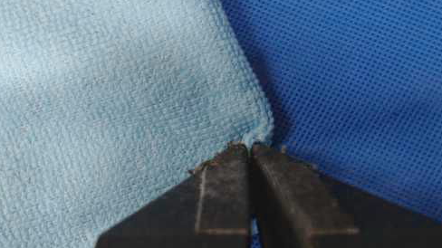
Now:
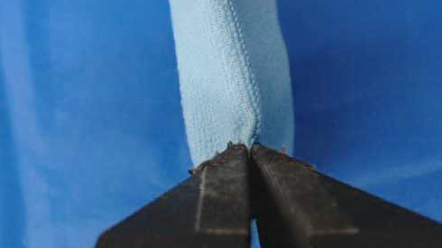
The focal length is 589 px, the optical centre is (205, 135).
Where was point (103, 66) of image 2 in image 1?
out of view
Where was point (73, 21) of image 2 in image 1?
out of view
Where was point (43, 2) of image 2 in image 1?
out of view
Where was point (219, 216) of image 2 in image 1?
on the gripper
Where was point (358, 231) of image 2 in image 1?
on the gripper
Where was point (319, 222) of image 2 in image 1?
on the gripper
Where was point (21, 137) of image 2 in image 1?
out of view
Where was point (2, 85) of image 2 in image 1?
out of view
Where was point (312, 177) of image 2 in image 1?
on the gripper
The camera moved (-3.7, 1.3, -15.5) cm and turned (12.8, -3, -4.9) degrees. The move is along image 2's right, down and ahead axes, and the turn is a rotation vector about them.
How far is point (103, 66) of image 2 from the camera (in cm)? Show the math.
Match in image 1: out of view, so can't triangulate
Depth ≈ 35.3 cm
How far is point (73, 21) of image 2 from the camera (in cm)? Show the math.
Match in image 1: out of view, so can't triangulate
Depth ≈ 36.4 cm
